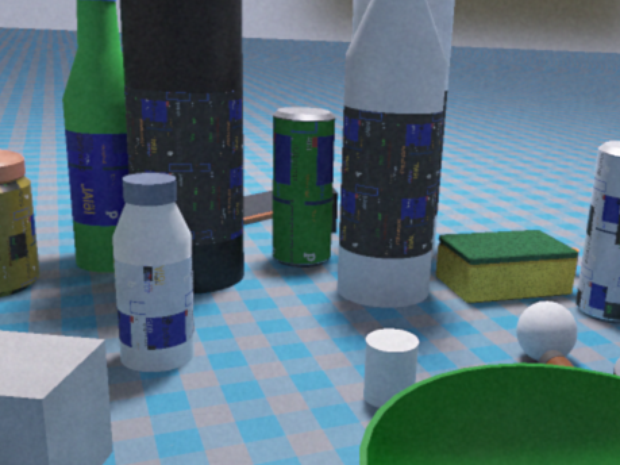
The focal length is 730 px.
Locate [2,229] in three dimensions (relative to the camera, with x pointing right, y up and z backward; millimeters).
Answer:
(-220, 2, -557)

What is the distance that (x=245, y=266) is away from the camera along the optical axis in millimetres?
649

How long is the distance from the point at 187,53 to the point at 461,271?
26.4 centimetres

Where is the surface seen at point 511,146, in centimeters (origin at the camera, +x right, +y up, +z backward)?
(36.4, 15.5, -129.4)

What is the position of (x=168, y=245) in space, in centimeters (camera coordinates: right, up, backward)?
(-8.2, -0.8, -44.3)

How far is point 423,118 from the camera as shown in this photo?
528 millimetres

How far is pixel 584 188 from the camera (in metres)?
0.988

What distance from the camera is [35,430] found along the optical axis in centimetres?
31.4

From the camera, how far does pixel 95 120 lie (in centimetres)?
59.4

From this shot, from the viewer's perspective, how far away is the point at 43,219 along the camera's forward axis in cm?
77.3

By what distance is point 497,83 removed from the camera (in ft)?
8.367

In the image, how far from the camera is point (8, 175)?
556 millimetres

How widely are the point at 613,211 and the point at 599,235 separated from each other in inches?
0.90

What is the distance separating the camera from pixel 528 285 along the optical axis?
583 millimetres
